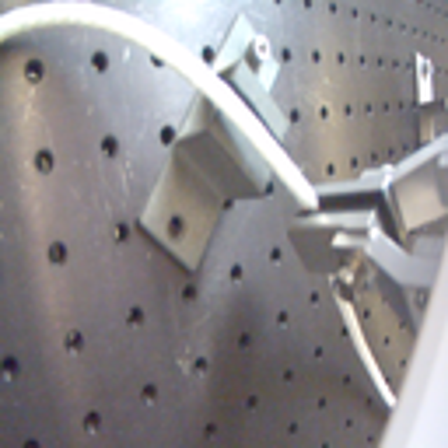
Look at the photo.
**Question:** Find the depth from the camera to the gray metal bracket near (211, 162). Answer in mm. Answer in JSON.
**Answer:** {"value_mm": 136}

